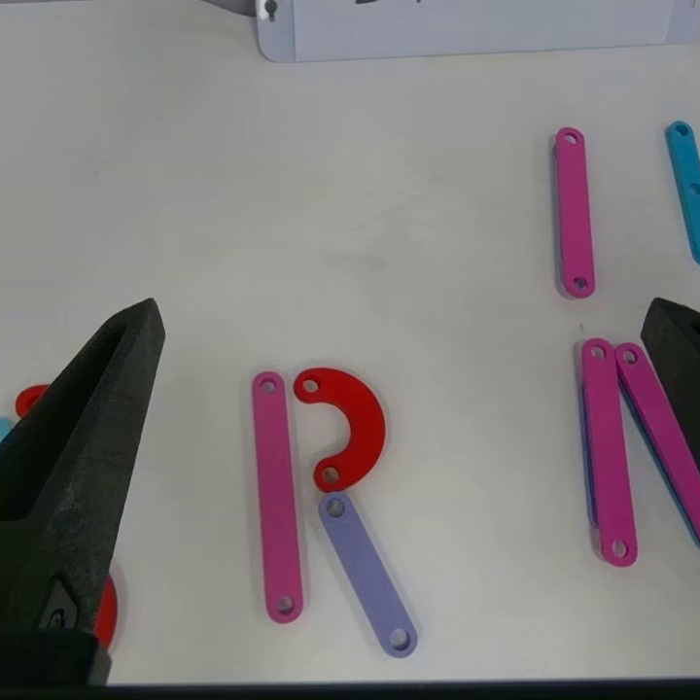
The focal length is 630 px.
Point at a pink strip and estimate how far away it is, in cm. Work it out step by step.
Position in the image: (276, 499)
Edge pixels: (269, 372), (285, 622)
Span in pixels = sqrt((285 - 269)^2 + (622 - 372)^2) = 251 px
Real span: about 12.9 cm
Depth = focal length * real span / span in pixels = 630 * 12.9 / 251 = 32.4 cm
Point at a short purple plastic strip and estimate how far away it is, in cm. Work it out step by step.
Position in the image: (341, 521)
Edge pixels: (328, 494), (406, 655)
Span in pixels = sqrt((406 - 328)^2 + (655 - 494)^2) = 179 px
Real span: about 8.8 cm
Depth = focal length * real span / span in pixels = 630 * 8.8 / 179 = 31.0 cm
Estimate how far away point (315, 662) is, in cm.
30.3
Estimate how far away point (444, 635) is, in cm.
31.6
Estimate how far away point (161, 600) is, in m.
0.305
